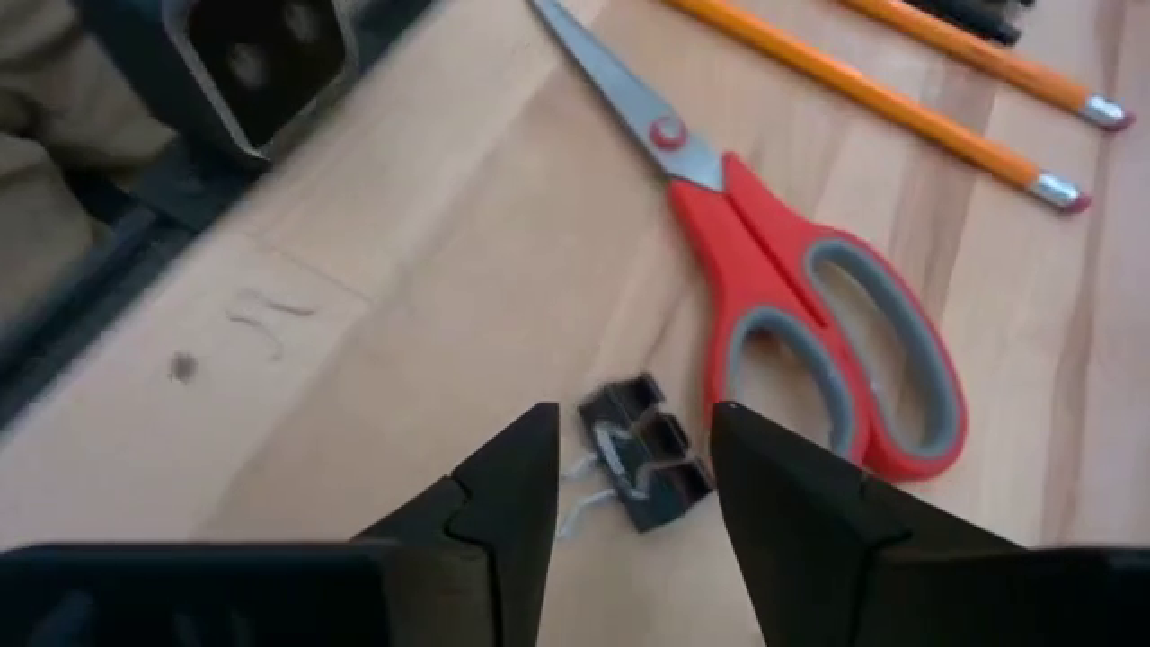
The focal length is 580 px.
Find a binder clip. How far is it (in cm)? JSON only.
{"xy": [644, 455], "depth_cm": 13.2}
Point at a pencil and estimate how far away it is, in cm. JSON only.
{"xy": [764, 38], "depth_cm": 19.7}
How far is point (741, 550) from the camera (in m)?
0.091
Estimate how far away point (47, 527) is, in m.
0.114
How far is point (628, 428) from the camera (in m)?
0.134
